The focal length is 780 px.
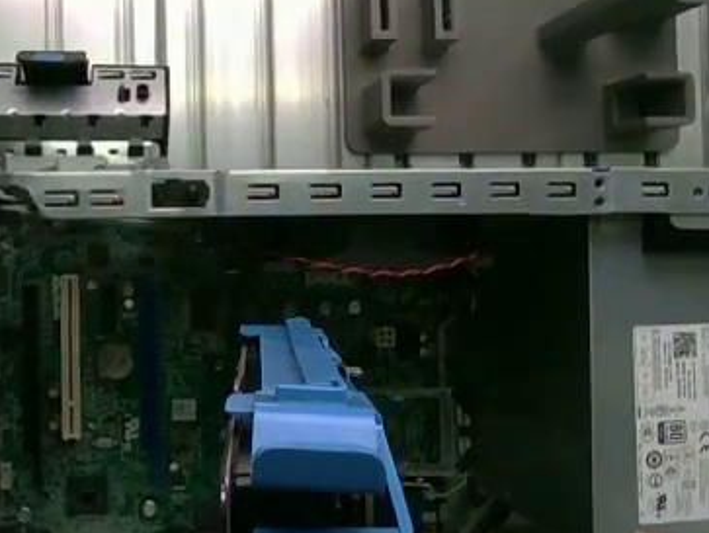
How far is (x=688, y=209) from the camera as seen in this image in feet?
1.01

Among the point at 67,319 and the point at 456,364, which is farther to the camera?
the point at 456,364

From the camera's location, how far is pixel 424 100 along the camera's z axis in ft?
1.49

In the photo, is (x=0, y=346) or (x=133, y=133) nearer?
(x=133, y=133)

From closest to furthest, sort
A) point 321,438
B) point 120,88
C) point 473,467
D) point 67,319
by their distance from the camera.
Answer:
point 321,438 → point 120,88 → point 67,319 → point 473,467

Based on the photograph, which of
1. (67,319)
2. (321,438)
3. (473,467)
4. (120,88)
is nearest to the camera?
(321,438)

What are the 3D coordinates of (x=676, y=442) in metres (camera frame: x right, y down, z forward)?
(0.125, 0.069, 0.325)

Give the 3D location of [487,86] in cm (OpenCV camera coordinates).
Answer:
(7.7, -10.6, 46.3)

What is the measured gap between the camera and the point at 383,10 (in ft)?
1.40

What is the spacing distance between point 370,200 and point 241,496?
0.17 m

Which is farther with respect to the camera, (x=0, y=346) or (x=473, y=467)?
(x=473, y=467)

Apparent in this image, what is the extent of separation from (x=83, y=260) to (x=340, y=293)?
0.466 feet

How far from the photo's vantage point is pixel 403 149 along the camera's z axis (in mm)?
455

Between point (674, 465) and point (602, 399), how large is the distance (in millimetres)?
40

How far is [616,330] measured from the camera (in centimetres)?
31.8

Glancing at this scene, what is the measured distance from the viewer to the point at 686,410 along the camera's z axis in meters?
0.33

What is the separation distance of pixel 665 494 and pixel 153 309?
0.25 metres

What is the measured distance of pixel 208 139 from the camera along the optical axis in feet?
1.41

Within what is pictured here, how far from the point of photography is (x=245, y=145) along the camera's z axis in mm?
436

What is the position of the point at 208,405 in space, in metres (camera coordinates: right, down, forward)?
(-0.080, 0.075, 0.417)

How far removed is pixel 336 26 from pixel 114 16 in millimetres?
128

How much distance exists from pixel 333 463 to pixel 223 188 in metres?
0.17

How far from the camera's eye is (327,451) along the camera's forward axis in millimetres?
107
